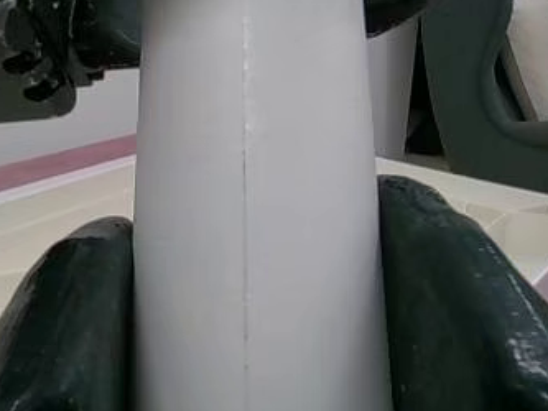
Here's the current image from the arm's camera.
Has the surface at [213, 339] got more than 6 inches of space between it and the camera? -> No
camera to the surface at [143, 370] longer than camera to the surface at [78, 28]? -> No
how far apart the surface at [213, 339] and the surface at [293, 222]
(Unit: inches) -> 0.6
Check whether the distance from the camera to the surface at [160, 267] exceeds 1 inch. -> Yes
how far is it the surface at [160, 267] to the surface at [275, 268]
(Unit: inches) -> 0.5
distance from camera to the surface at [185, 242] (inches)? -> 3.1
